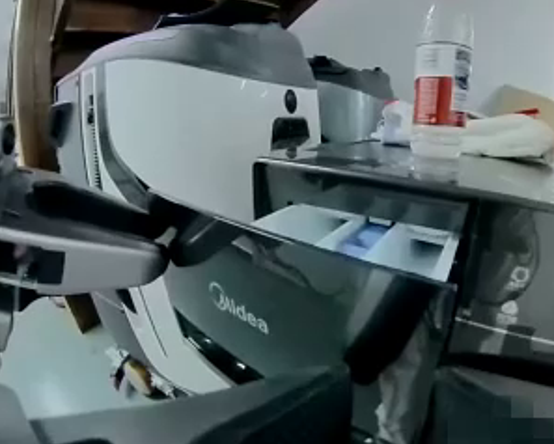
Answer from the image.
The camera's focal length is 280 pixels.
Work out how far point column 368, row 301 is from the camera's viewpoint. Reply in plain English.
In this image, the depth of point column 368, row 301 is roughly 0.097 m.
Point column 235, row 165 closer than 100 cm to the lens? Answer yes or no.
Yes
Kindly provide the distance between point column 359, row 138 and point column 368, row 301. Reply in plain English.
A string stretched from point column 359, row 138 to point column 368, row 301 would measure 1.126 m.
